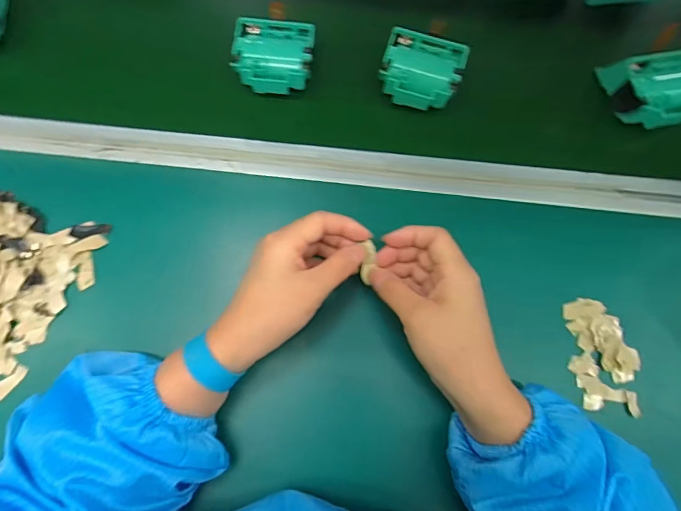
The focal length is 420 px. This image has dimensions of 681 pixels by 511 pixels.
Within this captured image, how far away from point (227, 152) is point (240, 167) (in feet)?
0.07

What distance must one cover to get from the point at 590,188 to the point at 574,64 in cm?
13.6

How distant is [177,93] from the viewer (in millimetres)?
548

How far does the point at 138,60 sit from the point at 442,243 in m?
0.45

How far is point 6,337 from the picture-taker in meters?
0.36

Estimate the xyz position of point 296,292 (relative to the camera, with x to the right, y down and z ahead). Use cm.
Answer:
(-3.3, 2.7, 30.2)

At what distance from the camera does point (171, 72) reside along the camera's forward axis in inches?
21.05

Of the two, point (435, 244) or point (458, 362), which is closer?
point (458, 362)

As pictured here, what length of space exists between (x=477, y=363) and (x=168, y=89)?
19.60 inches

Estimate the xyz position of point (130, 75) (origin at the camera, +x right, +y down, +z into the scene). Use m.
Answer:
(-0.266, -0.227, 0.517)

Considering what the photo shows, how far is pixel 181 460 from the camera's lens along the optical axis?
0.29 meters

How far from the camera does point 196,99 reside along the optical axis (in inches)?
22.12

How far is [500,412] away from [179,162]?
349mm

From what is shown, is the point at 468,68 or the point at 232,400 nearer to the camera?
the point at 232,400

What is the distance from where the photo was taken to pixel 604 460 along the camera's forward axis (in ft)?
0.97

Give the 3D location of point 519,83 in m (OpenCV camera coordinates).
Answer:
(0.192, -0.186, 0.470)

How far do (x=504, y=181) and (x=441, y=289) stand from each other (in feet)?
0.52

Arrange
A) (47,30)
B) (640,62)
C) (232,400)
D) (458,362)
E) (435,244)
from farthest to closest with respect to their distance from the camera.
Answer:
(47,30) → (640,62) → (232,400) → (435,244) → (458,362)

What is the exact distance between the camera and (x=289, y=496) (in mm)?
301

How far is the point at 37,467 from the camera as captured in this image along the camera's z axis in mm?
257

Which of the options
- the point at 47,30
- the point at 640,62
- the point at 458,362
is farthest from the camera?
the point at 47,30

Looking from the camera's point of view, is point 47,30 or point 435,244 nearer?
point 435,244

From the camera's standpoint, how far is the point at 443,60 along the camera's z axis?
403mm
